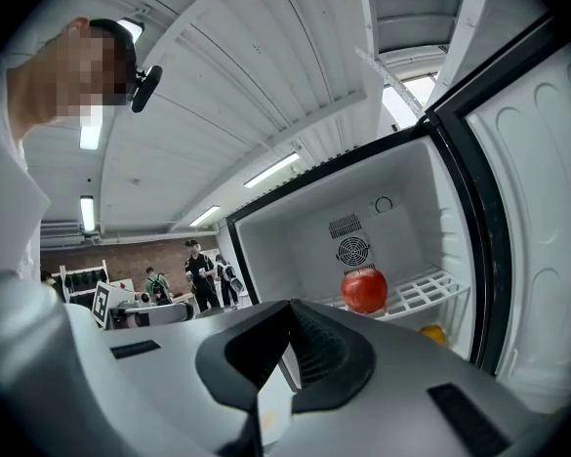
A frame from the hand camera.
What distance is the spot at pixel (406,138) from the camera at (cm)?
15.6 cm
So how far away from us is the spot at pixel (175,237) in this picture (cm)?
387.7 cm
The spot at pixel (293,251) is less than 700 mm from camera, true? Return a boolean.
True
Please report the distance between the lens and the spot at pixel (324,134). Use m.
2.476 m
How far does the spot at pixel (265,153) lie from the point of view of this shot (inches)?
89.8 in
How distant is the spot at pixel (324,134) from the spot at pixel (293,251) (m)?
2.852 m
